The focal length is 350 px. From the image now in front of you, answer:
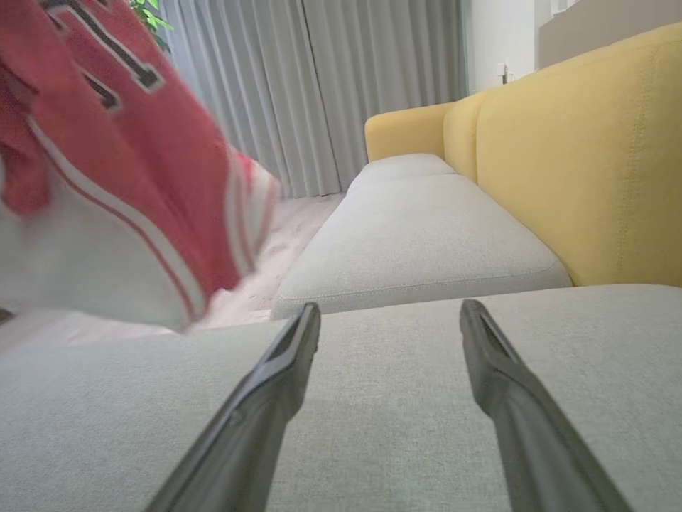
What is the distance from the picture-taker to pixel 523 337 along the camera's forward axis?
1.076 ft

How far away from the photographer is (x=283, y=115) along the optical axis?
370.3 centimetres

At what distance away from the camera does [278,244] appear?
2.284 m

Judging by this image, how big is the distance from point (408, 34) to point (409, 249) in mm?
3310

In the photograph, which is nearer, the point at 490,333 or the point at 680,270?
the point at 490,333

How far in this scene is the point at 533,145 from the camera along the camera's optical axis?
30.56 inches

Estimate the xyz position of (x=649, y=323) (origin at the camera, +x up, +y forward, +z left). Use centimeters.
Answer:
(-6.7, 31.2, -31.5)

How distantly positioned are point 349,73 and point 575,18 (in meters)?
2.596

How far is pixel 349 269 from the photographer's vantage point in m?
0.671

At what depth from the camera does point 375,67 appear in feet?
11.191

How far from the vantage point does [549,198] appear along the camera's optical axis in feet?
2.249

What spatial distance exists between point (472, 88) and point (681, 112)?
2.912 m

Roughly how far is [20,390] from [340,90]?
11.760 feet

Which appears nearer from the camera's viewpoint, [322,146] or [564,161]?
[564,161]

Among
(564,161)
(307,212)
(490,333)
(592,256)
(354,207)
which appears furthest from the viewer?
(307,212)

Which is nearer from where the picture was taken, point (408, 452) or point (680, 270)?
point (408, 452)

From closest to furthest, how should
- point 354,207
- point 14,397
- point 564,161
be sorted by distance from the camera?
point 14,397 → point 564,161 → point 354,207

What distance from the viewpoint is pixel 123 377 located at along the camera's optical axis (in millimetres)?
408

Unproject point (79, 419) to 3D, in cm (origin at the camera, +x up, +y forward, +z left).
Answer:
(-15.8, 35.0, 25.3)

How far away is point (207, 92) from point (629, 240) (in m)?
4.018

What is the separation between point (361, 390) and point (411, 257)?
39.1cm

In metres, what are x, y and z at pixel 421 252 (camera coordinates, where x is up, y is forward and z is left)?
(0.006, 0.662, -0.155)

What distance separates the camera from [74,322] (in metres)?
1.681
